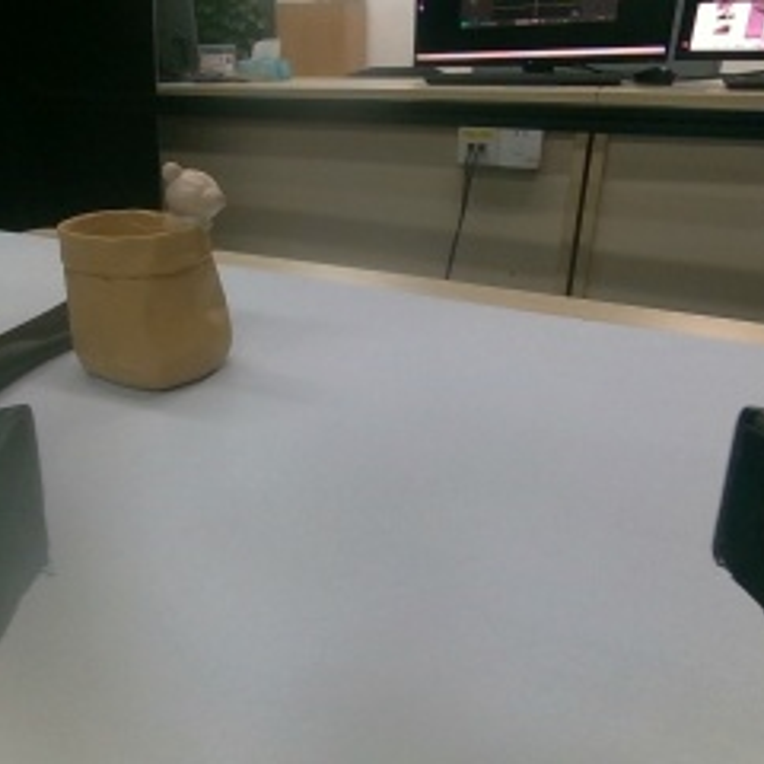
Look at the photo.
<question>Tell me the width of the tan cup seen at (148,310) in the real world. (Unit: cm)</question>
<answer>7.4</answer>
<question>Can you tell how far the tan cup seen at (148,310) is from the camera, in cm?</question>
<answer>33.1</answer>
